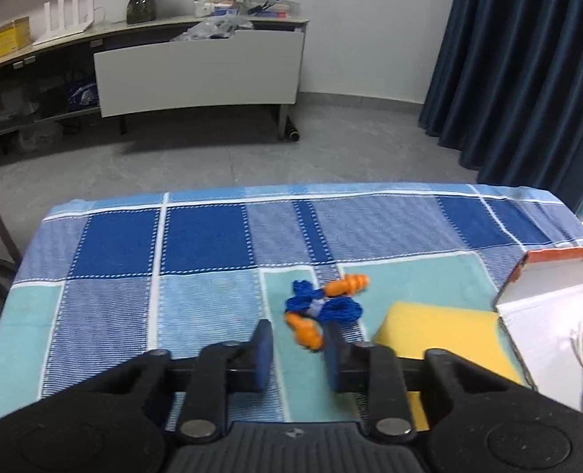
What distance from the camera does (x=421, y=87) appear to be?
4.957 ft

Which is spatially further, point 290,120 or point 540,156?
point 290,120

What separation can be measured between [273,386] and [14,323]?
175 millimetres

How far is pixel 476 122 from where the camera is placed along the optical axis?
1133 mm

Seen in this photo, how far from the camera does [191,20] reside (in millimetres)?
836

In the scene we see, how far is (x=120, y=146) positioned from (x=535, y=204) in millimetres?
1236

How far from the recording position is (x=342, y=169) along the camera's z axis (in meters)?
1.087

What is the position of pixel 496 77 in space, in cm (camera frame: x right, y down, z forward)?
(77.2, -61.5, 97.6)

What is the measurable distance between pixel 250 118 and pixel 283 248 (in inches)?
46.87

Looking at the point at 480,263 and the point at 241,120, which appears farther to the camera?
the point at 241,120

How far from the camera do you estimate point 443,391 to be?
7.0 cm

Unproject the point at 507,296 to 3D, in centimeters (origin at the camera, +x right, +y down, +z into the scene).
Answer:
(16.0, 4.2, 20.5)

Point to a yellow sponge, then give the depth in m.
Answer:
(441, 337), 0.143 m

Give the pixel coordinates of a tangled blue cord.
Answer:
(324,308)

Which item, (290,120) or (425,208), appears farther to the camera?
(290,120)

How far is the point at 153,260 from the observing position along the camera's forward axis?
21.2 cm

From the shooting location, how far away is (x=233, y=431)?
0.057 m

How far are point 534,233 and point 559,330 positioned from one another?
132mm

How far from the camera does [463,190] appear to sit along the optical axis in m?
0.323
